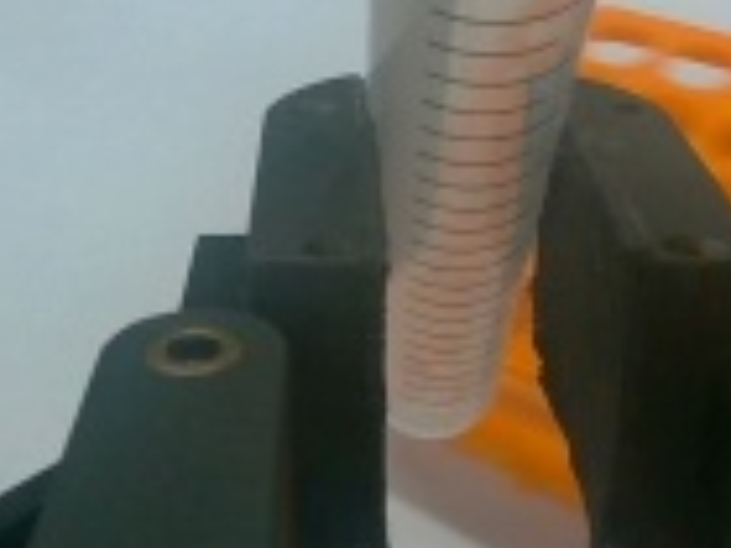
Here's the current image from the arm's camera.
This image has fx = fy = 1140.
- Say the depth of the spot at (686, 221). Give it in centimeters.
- The spot at (686, 221) sits about 8.1 cm away.
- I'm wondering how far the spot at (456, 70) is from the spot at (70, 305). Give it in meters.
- 0.265 m
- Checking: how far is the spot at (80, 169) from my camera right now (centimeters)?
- I'd estimate 36.6 cm.
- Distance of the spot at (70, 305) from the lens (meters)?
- Roughly 0.324 m from the viewpoint.
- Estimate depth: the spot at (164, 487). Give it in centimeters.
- I'd estimate 6.2 cm.
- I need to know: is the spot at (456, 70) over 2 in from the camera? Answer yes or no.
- yes
